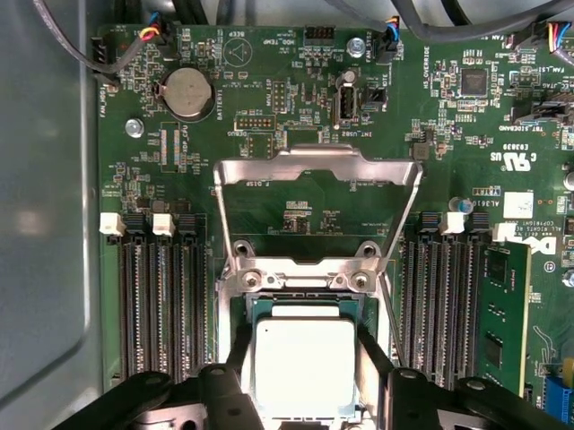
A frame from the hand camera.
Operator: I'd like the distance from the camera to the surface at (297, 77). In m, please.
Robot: about 0.154 m
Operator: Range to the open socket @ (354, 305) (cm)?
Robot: about 15.5 cm
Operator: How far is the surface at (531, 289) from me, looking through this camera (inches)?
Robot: about 6.4 in
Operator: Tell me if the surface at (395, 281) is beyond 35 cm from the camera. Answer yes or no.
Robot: no
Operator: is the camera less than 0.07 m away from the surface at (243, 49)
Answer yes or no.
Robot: no
